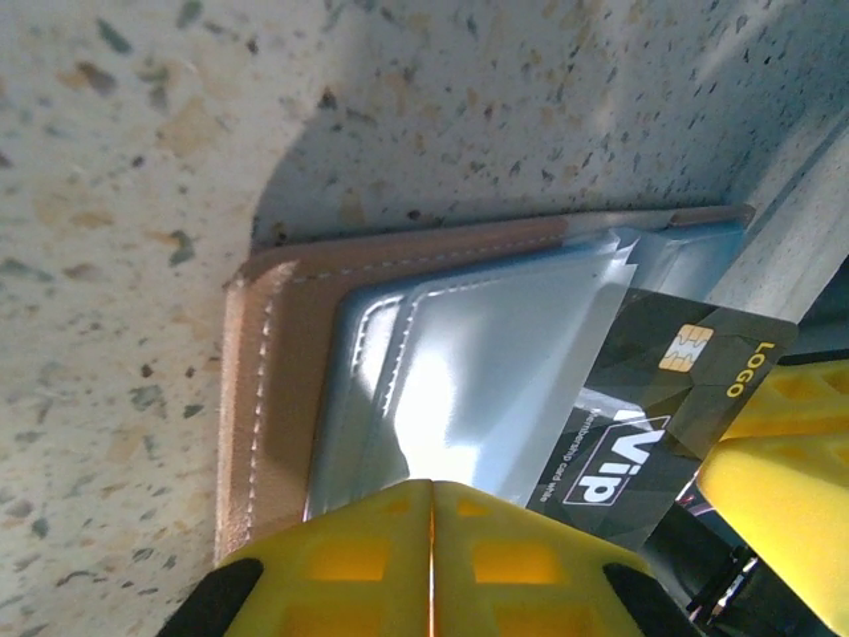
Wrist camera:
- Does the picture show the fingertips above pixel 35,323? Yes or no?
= no
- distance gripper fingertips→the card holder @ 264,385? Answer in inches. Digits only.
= 1.8
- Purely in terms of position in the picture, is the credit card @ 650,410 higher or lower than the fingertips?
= higher
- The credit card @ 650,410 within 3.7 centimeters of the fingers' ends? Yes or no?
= no
